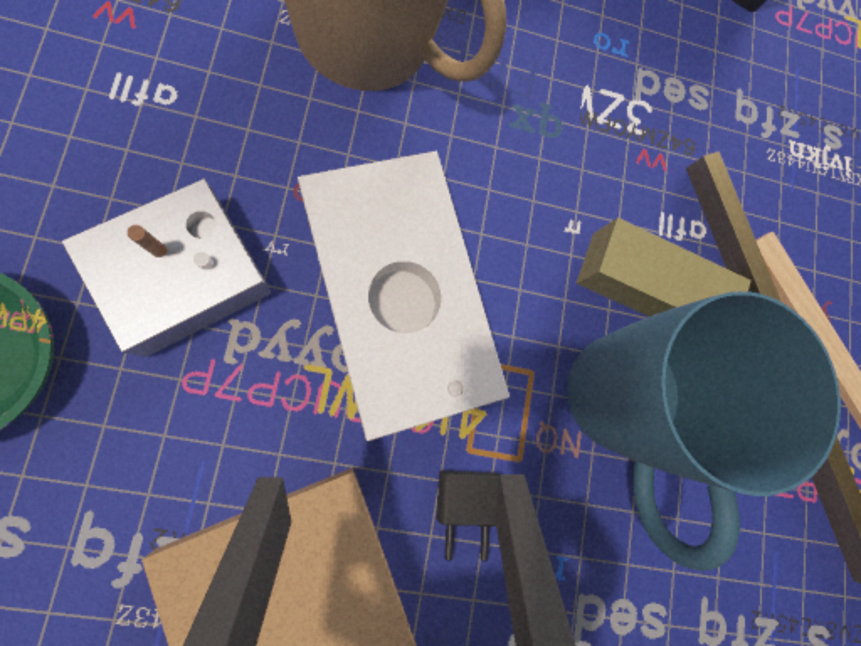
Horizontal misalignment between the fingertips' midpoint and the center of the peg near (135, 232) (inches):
5.7
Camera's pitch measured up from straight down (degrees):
13
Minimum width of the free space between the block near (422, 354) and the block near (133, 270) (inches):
1.1
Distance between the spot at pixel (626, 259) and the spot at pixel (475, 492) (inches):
5.9
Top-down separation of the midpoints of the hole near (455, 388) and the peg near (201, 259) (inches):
5.4
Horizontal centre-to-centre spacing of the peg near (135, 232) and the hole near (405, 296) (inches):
4.7
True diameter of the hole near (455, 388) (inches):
0.3
